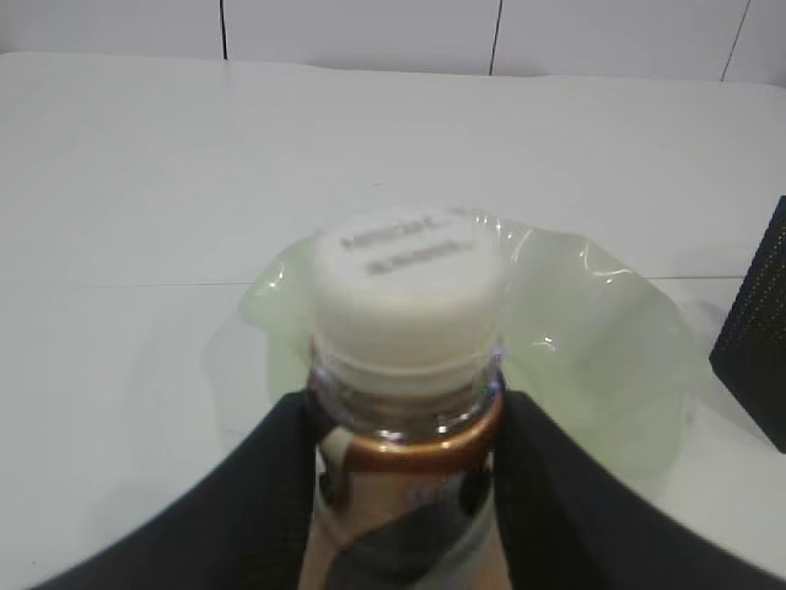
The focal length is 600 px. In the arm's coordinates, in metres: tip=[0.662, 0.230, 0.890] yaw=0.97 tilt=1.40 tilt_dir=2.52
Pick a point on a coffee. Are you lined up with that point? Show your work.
Coffee: at (408, 295)
Going straight down, the gripper lands at: (405, 434)
Offset right in the picture ≈ -0.005 m
Offset up in the picture ≈ -0.017 m (as if seen from straight overhead; perspective puts the point's pixel above the landing spot)
Picture right, in the arm's axes = (cos(yaw), sin(yaw)) = (cos(0.97), sin(0.97)) = (0.565, 0.825)
Picture up, in the arm's axes = (-sin(yaw), cos(yaw)) = (-0.825, 0.565)
Move = offset right × picture right + offset up × picture up = -0.005 × (0.565, 0.825) + (-0.017) × (-0.825, 0.565) = (0.011, -0.014) m
New position = tip + move = (0.662, 0.230) + (0.011, -0.014) = (0.673, 0.216) m
Distance to move = √(0.011² + (-0.014)²) = 0.018 m
Lined up (within 0.02 m)? 0.018 < 0.02, so yes
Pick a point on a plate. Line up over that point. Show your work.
Plate: at (614, 277)
Going straight down, the gripper lands at: (405, 434)
Offset right in the picture ≈ 0.129 m
Offset up in the picture ≈ 0.204 m
Picture right, in the arm's axes = (cos(yaw), sin(yaw)) = (cos(0.97), sin(0.97)) = (0.565, 0.825)
Picture up, in the arm's axes = (-sin(yaw), cos(yaw)) = (-0.825, 0.565)
Move = offset right × picture right + offset up × picture up = 0.129 × (0.565, 0.825) + 0.204 × (-0.825, 0.565) = (-0.095, 0.222) m
New position = tip + move = (0.662, 0.230) + (-0.095, 0.222) = (0.567, 0.452) m
Distance to move = √((-0.095)² + 0.222²) = 0.241 m
Lined up to begin with (within 0.02 m)? 0.241 ≥ 0.02, so no
